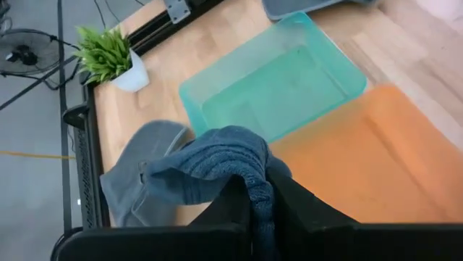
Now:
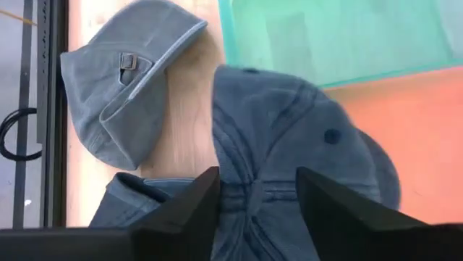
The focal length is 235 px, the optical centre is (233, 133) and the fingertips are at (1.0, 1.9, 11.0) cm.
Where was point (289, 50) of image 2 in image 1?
[244, 122]
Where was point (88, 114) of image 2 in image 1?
[124, 212]
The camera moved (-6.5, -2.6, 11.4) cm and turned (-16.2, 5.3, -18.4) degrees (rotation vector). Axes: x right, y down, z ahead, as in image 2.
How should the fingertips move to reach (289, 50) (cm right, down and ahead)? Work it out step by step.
Same point in image 1: (244, 122)
Lens distortion: small
With the camera's turn undone = (244, 122) rotated by (16.2, -5.3, 18.4) degrees = (237, 55)
Shift in x = 237 - 289 = -52 px
Pixels from centre = 237 - 233 = 4 px
Depth = (focal length * move right - pixels from centre * move ahead) / shift = (235 * (-6.5) - 4 * 11.4) / (-52) = (-1527.5 - 45.6) / (-52) = -1573.1 / (-52) = 30.3 cm
Right of the camera = (x - centre x) * depth / focal length = (289 - 233) * 30.3 / 235 = 7.2 cm
Down from the camera = (y - centre y) * depth / focal length = (50 - 133) * 30.3 / 235 = -10.7 cm
Offset = (right, down, depth) - fingertips = (7.2, -10.7, 30.3) - (1.0, 1.9, 11.0) = (6.2, -12.6, 19.3) cm
Between the fingers? no
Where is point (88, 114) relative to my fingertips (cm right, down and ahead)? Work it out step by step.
Same point in image 1: (124, 212)
Lens distortion: small
With the camera's turn undone = (124, 212) rotated by (16.2, -5.3, 18.4) degrees = (91, 104)
Shift in y = 104 - 114 = -10 px
Pixels from centre = 104 - 133 = -29 px
Depth = (focal length * move down - pixels from centre * move ahead) / shift = (235 * (-2.6) - (-29) * 11.4) / (-10) = (-611 - (-330.6)) / (-10) = -280.4 / (-10) = 28.0 cm
Right of the camera = (x - centre x) * depth / focal length = (88 - 233) * 28.0 / 235 = -17.3 cm
Down from the camera = (y - centre y) * depth / focal length = (114 - 133) * 28.0 / 235 = -2.3 cm
Offset = (right, down, depth) - fingertips = (-17.3, -2.3, 28.0) - (1.0, 1.9, 11.0) = (-18.3, -4.2, 17.0) cm
Between the fingers? no
